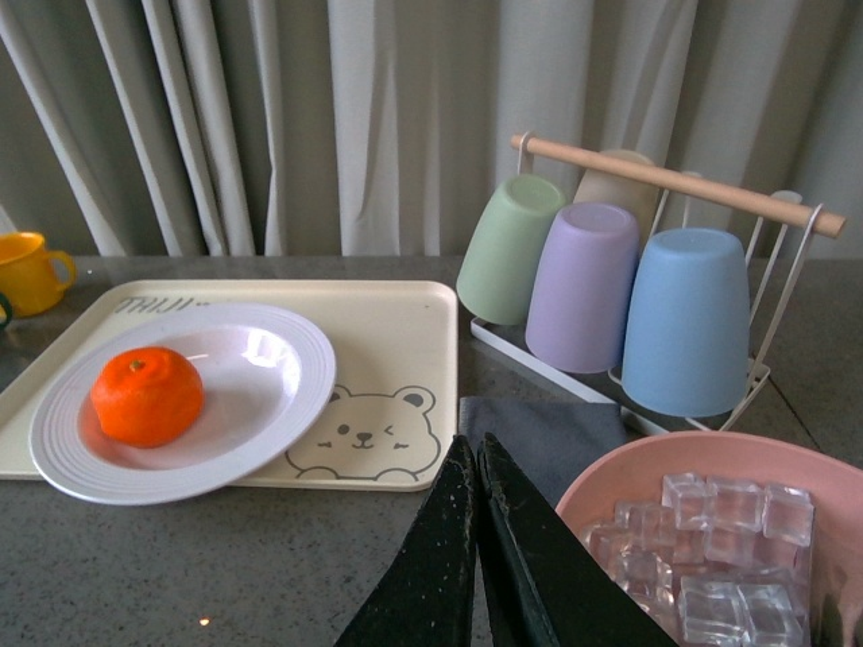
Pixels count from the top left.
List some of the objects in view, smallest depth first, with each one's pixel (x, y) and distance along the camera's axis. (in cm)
clear ice cube: [771, 622], 22.7 cm
clear ice cube: [708, 609], 23.5 cm
clear ice cube: [637, 570], 25.1 cm
clear ice cube: [789, 512], 25.8 cm
clear ice cube: [606, 541], 26.1 cm
clear ice cube: [732, 545], 26.6 cm
clear ice cube: [650, 525], 26.8 cm
clear ice cube: [687, 494], 26.9 cm
pink bowl: [635, 469], 27.3 cm
blue cup: [687, 340], 31.7 cm
white cup rack: [785, 208], 32.5 cm
purple cup: [579, 307], 35.4 cm
orange tangerine: [144, 396], 36.4 cm
dark gray cloth: [552, 444], 37.4 cm
green cup: [495, 279], 41.4 cm
cream bear tray: [389, 422], 41.8 cm
beige cup: [641, 200], 42.1 cm
white plate: [269, 372], 45.4 cm
green cup: [6, 310], 52.9 cm
yellow mug: [34, 278], 54.9 cm

